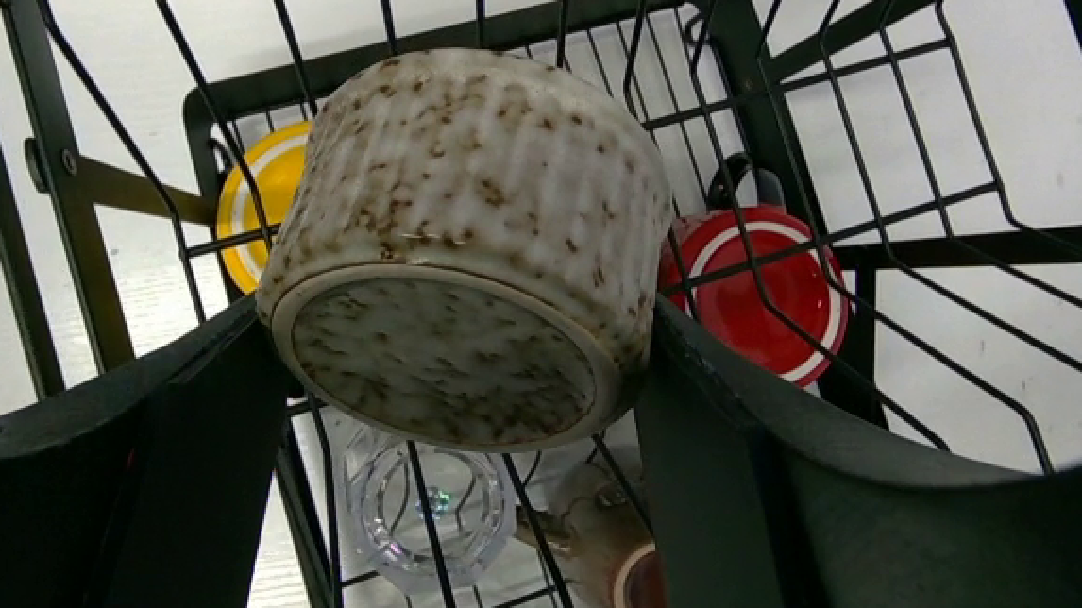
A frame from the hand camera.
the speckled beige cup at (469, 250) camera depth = 98 mm
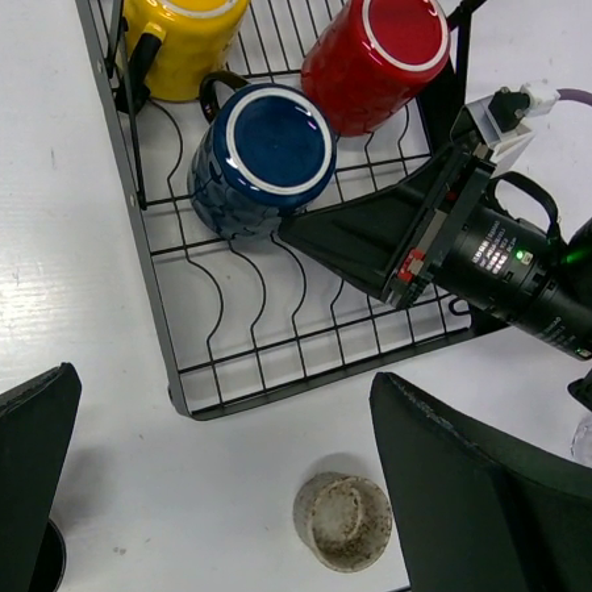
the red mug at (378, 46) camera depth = 352 mm
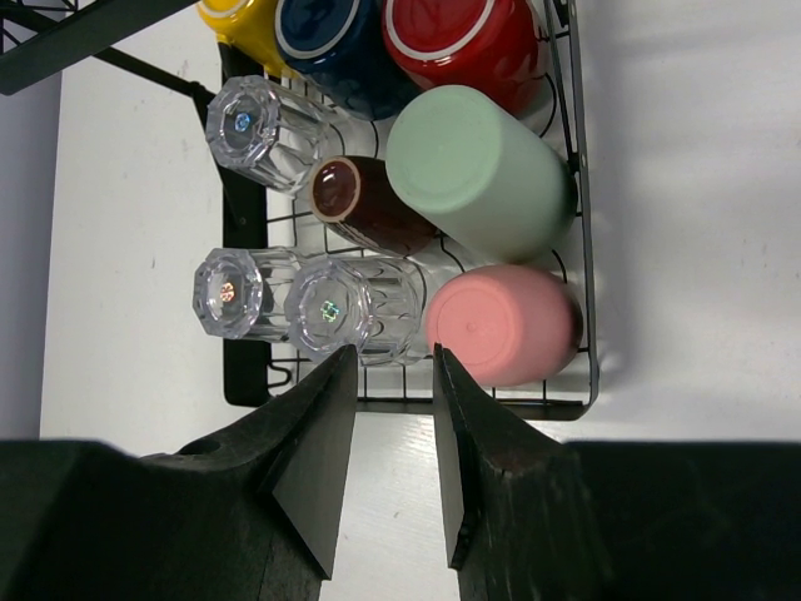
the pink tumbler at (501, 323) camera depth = 234 mm
